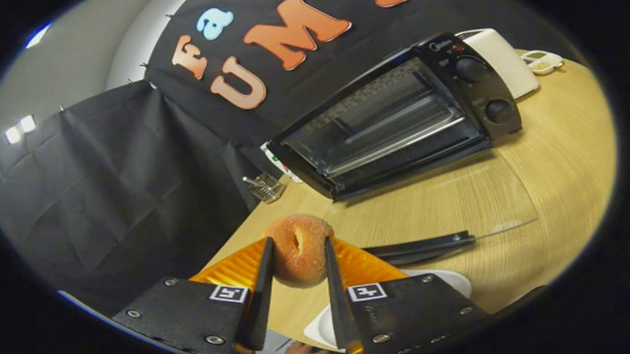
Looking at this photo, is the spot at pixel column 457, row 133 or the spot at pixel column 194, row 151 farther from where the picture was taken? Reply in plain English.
Ranking the spot at pixel column 457, row 133 and the spot at pixel column 194, row 151 by depth, the farther comes out as the spot at pixel column 194, row 151.
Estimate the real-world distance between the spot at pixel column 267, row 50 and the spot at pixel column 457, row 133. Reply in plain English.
The spot at pixel column 267, row 50 and the spot at pixel column 457, row 133 are 81.8 cm apart.
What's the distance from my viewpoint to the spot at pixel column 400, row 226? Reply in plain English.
Looking through the camera, the spot at pixel column 400, row 226 is about 28.1 cm away.
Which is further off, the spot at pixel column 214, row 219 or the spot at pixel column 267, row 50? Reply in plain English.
Of the spot at pixel column 214, row 219 and the spot at pixel column 267, row 50, the one sitting further away is the spot at pixel column 214, row 219.
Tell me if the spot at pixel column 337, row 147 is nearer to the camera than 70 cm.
Yes
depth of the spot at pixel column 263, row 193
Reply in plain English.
The depth of the spot at pixel column 263, row 193 is 83.2 cm.
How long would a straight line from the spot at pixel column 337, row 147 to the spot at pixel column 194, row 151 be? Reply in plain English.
distance from the spot at pixel column 337, row 147 to the spot at pixel column 194, row 151 is roughly 102.9 cm
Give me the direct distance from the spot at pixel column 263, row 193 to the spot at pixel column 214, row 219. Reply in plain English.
As the crow flies, the spot at pixel column 263, row 193 to the spot at pixel column 214, row 219 is 50.7 cm.
